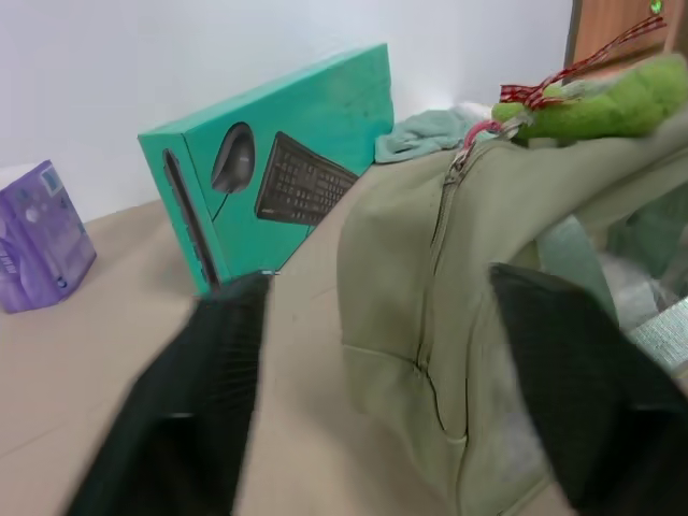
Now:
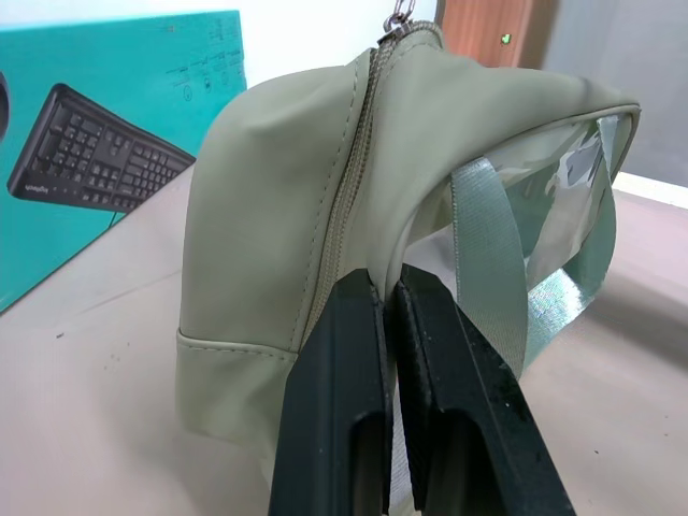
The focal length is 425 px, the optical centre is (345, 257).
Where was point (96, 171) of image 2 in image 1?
[298, 194]
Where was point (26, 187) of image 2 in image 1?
[262, 210]
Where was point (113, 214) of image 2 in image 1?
[307, 227]
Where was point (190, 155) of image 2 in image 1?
[353, 174]
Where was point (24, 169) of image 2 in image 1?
[261, 196]
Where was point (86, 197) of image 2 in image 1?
[293, 214]
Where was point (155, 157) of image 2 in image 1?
[332, 179]
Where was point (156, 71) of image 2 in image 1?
[332, 109]
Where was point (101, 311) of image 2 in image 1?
[315, 299]
